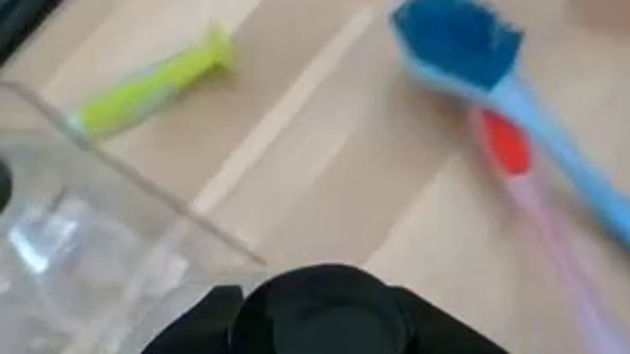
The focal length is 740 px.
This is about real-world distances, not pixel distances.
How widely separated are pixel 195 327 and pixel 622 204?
343 millimetres

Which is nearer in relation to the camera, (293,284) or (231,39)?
(293,284)

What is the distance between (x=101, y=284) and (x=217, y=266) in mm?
62

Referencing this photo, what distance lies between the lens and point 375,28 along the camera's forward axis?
0.44m

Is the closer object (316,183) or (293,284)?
(293,284)

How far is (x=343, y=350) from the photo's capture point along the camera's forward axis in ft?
0.27

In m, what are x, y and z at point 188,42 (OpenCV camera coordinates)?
(-0.075, -0.079, 0.430)

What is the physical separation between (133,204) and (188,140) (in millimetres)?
47

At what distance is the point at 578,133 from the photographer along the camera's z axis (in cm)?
42.3

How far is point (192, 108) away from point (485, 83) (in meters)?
0.16

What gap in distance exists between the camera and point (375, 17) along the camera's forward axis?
441 mm

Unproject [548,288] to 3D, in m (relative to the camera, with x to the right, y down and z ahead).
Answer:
(0.118, 0.057, 0.394)

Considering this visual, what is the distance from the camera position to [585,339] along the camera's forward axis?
387 millimetres

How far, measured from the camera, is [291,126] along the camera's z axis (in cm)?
41.6

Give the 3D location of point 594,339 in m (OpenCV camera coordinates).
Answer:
(0.138, 0.081, 0.388)

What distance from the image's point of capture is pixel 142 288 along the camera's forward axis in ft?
1.24

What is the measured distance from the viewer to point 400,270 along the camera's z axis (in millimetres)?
393

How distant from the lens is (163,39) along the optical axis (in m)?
0.43

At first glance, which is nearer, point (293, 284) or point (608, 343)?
point (293, 284)

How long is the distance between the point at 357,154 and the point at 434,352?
1.091 ft

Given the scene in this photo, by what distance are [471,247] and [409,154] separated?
6.0 centimetres
